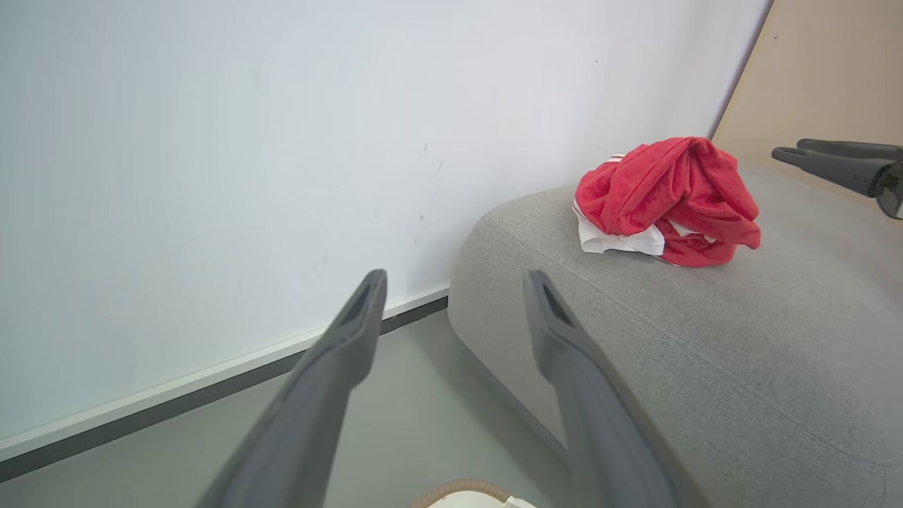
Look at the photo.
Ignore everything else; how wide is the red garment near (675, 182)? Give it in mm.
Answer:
about 153 millimetres
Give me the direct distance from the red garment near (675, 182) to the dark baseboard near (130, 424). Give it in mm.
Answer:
about 791 millimetres
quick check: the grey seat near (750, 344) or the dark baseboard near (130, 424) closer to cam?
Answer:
the grey seat
